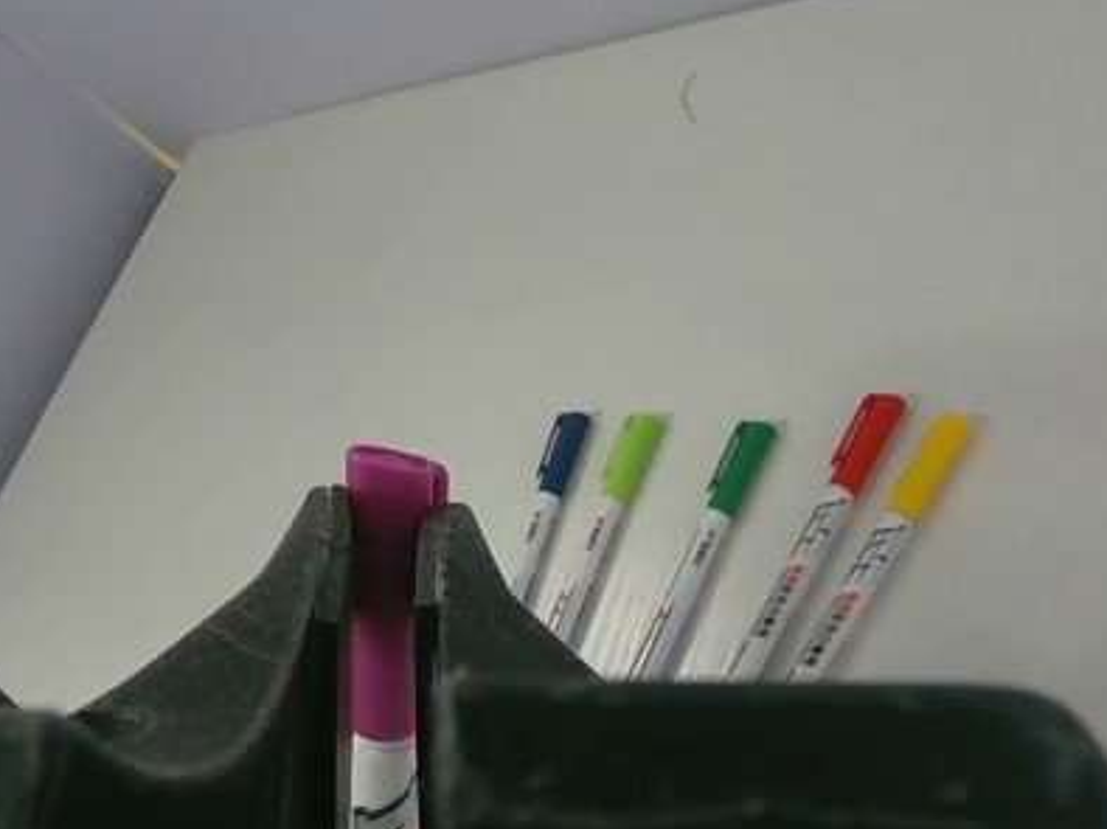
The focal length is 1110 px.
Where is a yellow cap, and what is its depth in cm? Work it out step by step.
Pixel: (942, 442)
Edges: (902, 513), (961, 413)
Size in the image = sqrt((961 - 902)^2 + (513 - 413)^2) = 116 px
Physical size: about 4.1 cm
Depth = focal length * physical size / size in the image = 1110 * 4.1 / 116 = 39.2 cm
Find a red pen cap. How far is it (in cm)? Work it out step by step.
Pixel: (880, 414)
Edges: (843, 485), (889, 395)
Size in the image = sqrt((889 - 843)^2 + (485 - 395)^2) = 101 px
Physical size: about 3.8 cm
Depth = focal length * physical size / size in the image = 1110 * 3.8 / 101 = 41.8 cm
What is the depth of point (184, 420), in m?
0.700
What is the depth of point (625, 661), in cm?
42.4
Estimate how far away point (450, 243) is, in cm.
63.0
